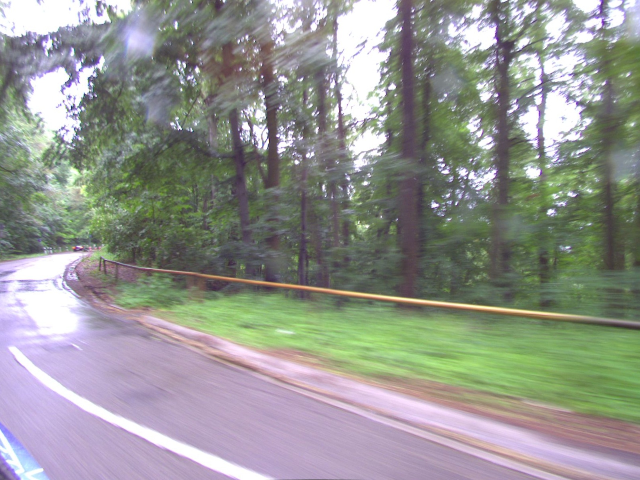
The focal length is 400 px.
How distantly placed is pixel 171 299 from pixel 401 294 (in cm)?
738

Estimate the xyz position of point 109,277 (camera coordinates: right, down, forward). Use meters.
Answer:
(-9.42, 1.61, 17.80)

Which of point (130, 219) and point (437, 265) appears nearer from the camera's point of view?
point (437, 265)

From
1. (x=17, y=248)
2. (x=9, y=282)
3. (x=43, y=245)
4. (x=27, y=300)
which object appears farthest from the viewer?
(x=43, y=245)

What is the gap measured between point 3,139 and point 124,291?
35764mm

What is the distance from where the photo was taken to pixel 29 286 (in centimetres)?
1472

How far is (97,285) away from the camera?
15156 millimetres

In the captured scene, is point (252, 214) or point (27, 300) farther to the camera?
point (252, 214)

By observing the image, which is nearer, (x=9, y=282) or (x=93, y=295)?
(x=93, y=295)

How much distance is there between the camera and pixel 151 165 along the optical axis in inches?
855

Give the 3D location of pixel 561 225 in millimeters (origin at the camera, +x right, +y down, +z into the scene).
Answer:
(8651, -505, 14338)

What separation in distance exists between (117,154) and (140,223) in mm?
5440

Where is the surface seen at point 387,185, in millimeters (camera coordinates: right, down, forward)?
(3822, -3001, 22348)

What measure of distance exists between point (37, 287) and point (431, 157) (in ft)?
55.3

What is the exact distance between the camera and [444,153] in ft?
70.7

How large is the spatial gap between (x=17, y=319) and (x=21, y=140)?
132 feet

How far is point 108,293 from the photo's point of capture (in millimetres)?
12665

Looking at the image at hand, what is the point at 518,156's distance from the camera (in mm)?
22328

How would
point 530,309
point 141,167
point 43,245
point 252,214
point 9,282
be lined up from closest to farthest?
point 530,309, point 9,282, point 141,167, point 252,214, point 43,245

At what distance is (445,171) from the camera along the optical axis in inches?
867

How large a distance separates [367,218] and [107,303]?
10.4 metres

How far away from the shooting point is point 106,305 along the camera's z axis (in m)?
10.9

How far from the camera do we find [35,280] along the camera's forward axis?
1675 cm
